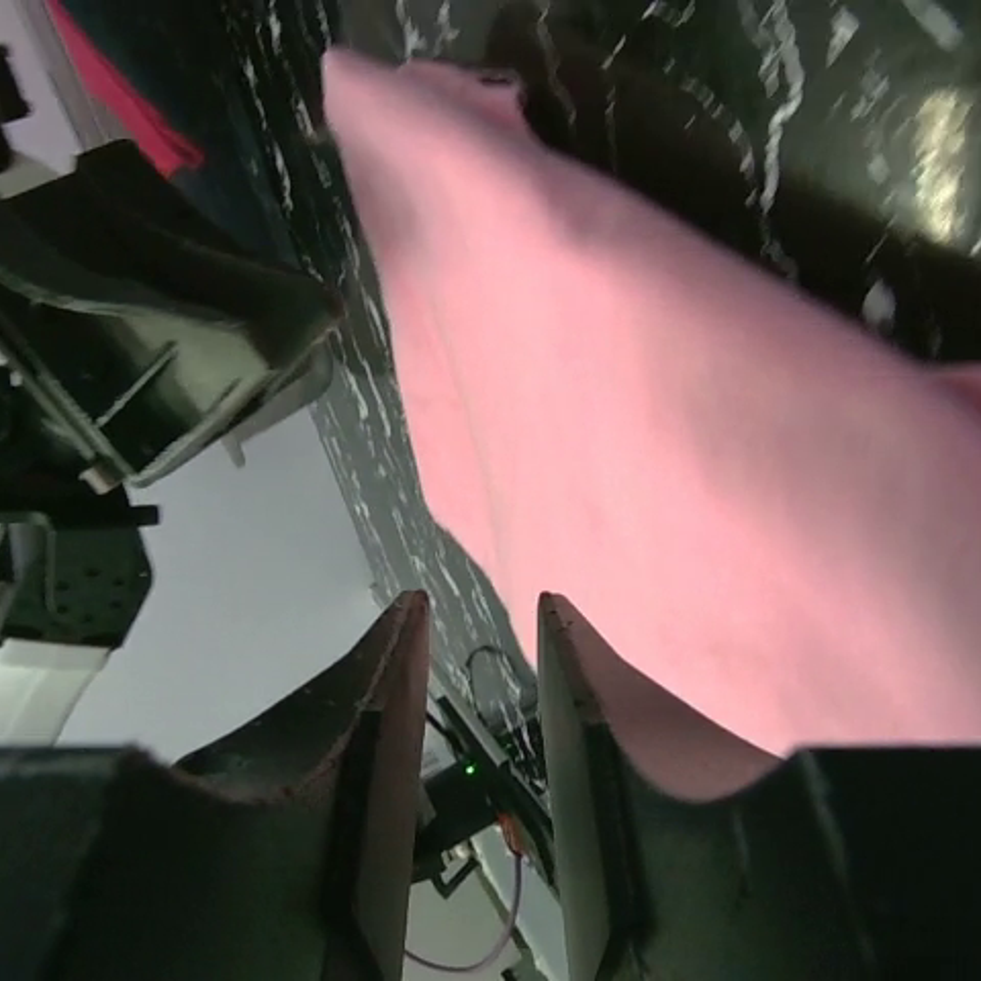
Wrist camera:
what depth is the pink cloth at (847, 542) at
Tell me briefly.
=> It's about 13.9 cm away.
Left/right offset of the pink cloth at (847, 542) with respect to the end effector? Tell me briefly.
=> From here, 6.4 cm to the right.
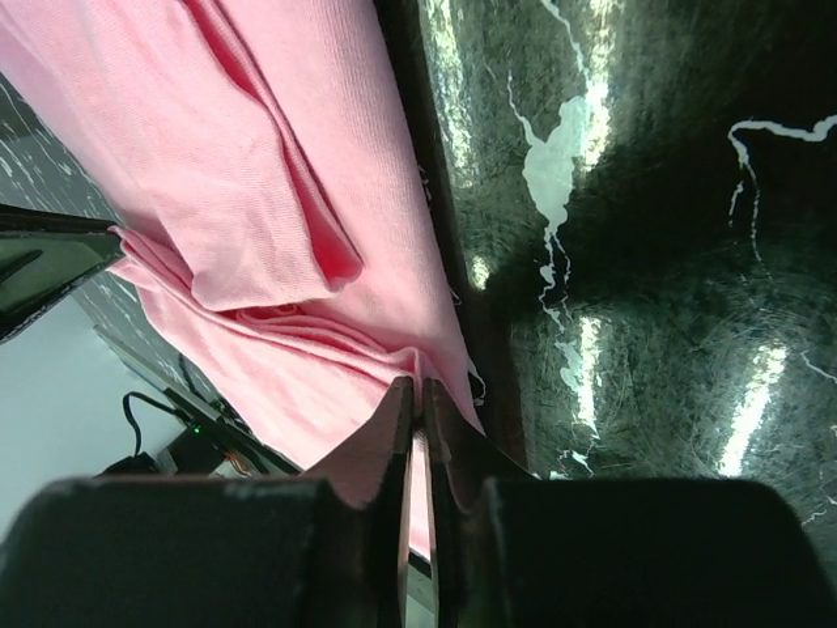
what depth is the pink cloth at (239, 130) at
Tell me briefly.
=> It's about 13.5 cm away.
Left/right offset of the pink cloth at (239, 130) with respect to the end effector? Tell me briefly.
=> From here, 4.7 cm to the left.
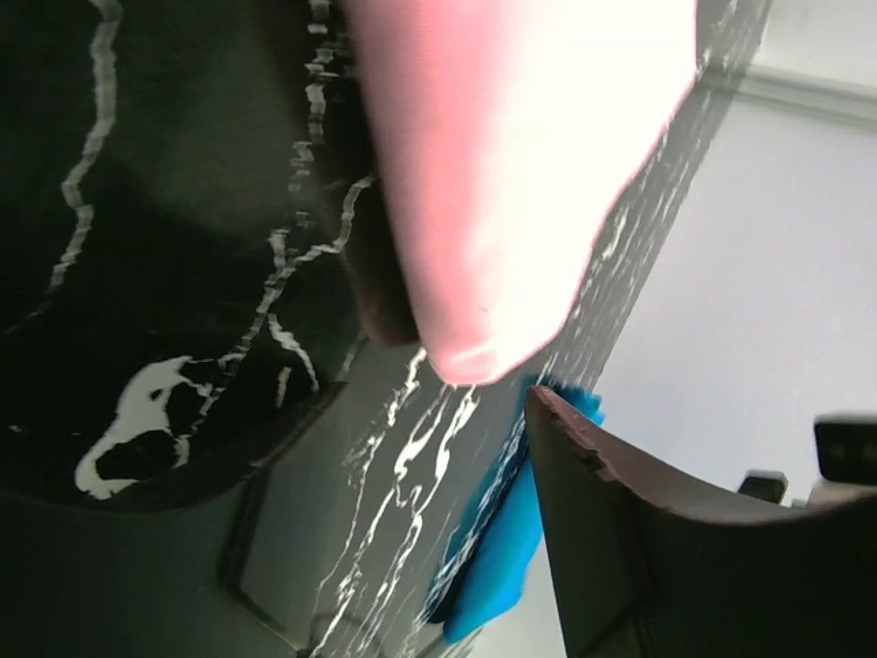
what depth is the pink cloth at (518, 110) at
Tell me briefly.
=> It's about 11.3 cm away.
Left/right offset of the pink cloth at (518, 110) with respect to the end effector? Tell me briefly.
=> From here, 1.8 cm to the right.
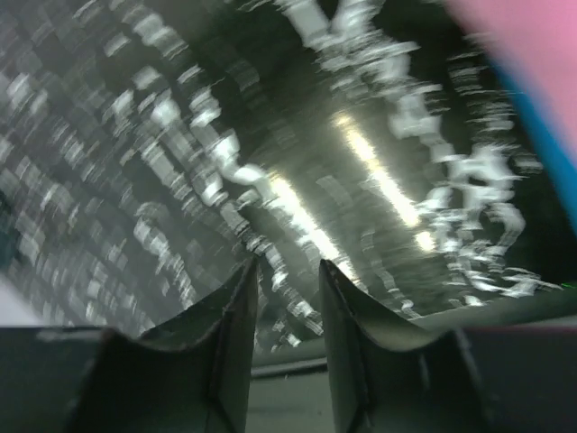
what depth is the pink cloth at (532, 32) at
Tell me briefly.
=> It's about 16.3 cm away.
Left/right offset of the pink cloth at (532, 32) with respect to the end effector? Tell me briefly.
=> From here, 11.5 cm to the right.
